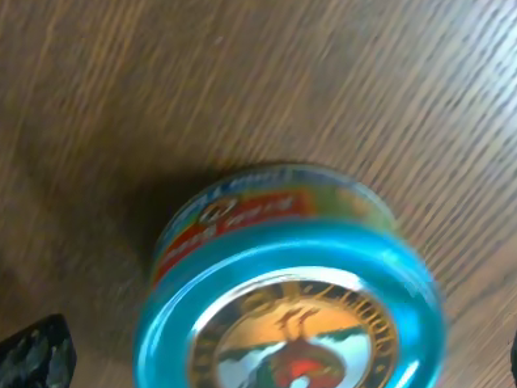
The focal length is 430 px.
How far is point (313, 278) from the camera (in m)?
0.089
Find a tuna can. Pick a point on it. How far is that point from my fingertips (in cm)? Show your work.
Where the fingertips would meet: at (295, 337), depth ≈ 9.5 cm
Tuna can: at (292, 327), depth ≈ 9.4 cm
Forward = object depth - fingertip depth = 9.4 - 9.5 = -0.1 cm
Right of the fingertips ≈ -0.1 cm
Down from the fingertips ≈ -0.3 cm
Straight-line distance = √(forward² + right² + down²) = √((-0.1)² + (-0.1)² + (-0.3)²) = 0.3 cm
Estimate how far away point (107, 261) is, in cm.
11.7
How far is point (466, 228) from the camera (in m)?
0.129
